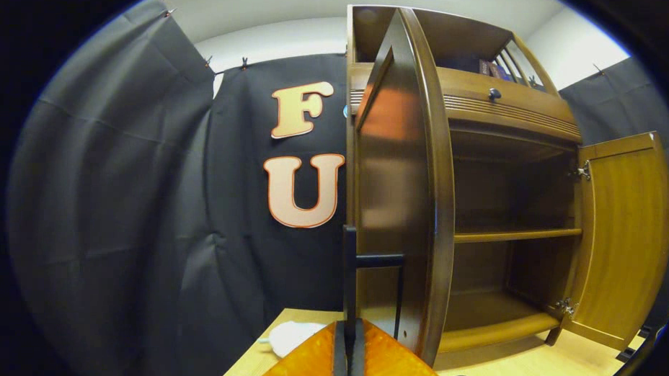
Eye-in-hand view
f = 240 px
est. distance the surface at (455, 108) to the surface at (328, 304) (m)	0.943
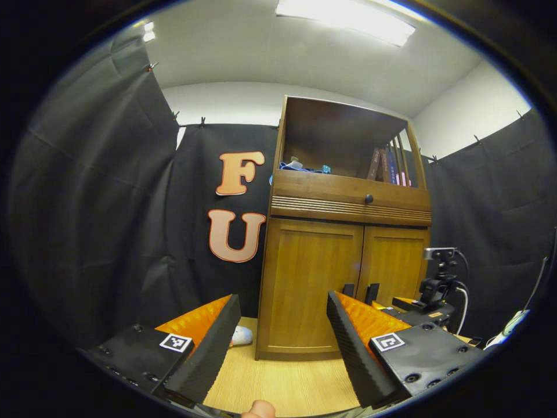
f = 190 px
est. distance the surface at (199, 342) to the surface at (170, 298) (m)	1.059
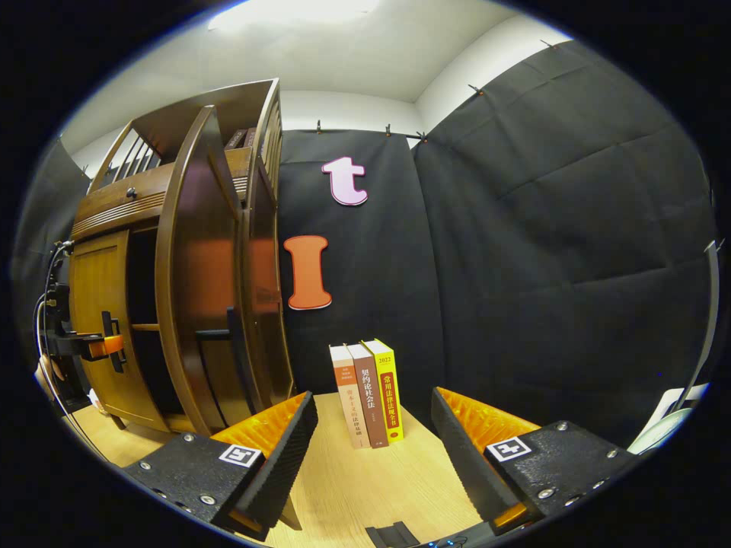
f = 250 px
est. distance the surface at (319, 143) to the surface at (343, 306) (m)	0.955
